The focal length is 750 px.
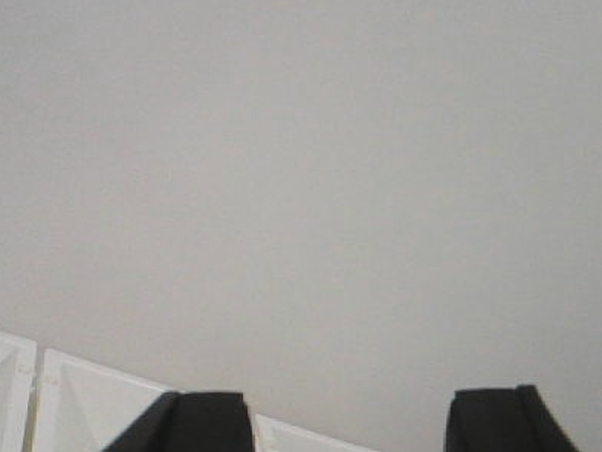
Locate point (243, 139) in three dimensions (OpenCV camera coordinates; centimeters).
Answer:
(-4.2, -6.2, 55.3)

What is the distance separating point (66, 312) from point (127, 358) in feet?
0.198

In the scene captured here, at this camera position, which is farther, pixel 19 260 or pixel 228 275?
pixel 228 275

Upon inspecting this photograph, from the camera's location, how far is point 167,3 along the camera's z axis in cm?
50.7

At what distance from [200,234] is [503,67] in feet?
0.870

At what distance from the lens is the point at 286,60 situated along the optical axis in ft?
1.768

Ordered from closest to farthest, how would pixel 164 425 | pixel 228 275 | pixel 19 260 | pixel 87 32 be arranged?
pixel 164 425, pixel 87 32, pixel 19 260, pixel 228 275

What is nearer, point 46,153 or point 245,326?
point 46,153

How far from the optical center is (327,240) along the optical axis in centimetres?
59.9

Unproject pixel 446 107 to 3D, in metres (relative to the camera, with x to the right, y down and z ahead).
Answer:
(0.112, -0.091, 0.581)

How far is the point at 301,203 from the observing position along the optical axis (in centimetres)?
58.2

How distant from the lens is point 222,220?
57.1cm

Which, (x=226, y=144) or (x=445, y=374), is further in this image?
(x=445, y=374)

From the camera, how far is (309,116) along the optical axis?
0.557m

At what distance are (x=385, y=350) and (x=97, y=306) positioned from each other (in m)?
0.243

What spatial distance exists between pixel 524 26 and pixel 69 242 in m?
0.373

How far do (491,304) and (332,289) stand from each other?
152mm

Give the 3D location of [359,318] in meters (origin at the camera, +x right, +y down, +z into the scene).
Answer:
(0.049, 0.079, 0.632)

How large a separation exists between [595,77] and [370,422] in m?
0.354

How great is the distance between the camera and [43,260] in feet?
1.803

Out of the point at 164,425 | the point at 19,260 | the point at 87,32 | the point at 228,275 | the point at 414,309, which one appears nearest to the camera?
the point at 164,425

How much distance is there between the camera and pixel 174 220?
563 millimetres

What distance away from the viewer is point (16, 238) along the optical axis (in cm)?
53.9
